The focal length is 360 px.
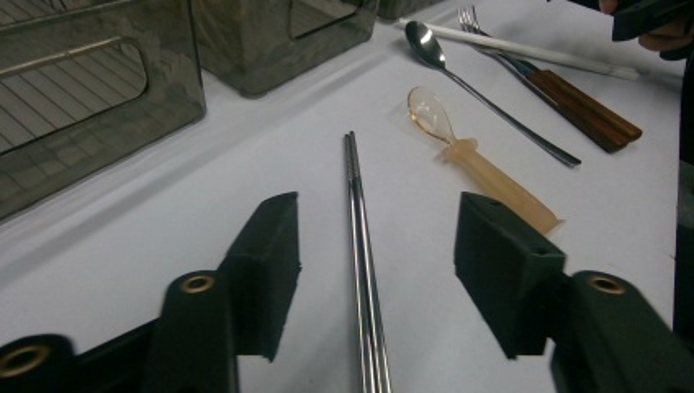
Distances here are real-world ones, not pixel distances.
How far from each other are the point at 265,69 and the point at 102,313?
16.5 cm

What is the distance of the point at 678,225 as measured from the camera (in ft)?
0.814

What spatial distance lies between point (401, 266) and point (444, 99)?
0.522 ft

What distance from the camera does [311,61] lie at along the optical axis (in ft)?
0.880

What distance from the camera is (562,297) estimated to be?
69 millimetres

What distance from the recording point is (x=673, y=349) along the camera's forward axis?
0.051 metres

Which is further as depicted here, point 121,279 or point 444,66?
point 444,66

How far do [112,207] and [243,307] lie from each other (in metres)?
0.139

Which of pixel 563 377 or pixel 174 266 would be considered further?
pixel 174 266

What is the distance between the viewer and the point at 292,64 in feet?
0.822

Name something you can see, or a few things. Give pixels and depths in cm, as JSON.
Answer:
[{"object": "metal chopsticks", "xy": [360, 246], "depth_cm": 18.1}]

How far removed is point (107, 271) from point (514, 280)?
16.0 centimetres

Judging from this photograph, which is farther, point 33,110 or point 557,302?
point 33,110

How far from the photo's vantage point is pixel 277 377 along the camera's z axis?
13.7 centimetres

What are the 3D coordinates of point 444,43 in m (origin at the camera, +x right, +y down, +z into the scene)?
(0.094, -0.148, 0.342)

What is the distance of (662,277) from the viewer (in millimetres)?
199

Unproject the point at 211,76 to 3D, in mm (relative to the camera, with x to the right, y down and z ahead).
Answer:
(-96, -85, 251)

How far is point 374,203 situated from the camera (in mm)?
201
